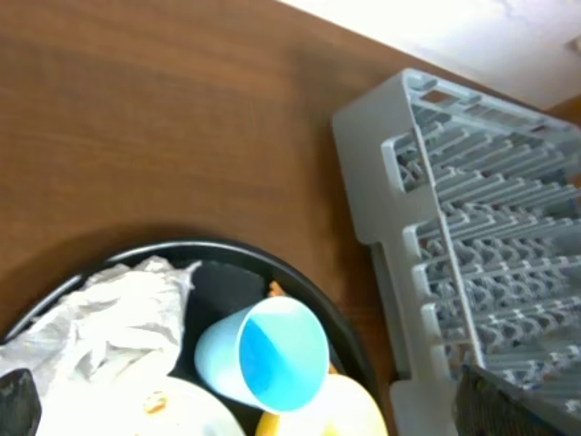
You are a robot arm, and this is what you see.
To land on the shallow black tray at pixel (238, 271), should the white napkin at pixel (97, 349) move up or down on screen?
up
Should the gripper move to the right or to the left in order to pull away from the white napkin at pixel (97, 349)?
right
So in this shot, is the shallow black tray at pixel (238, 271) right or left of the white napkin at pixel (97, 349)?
right
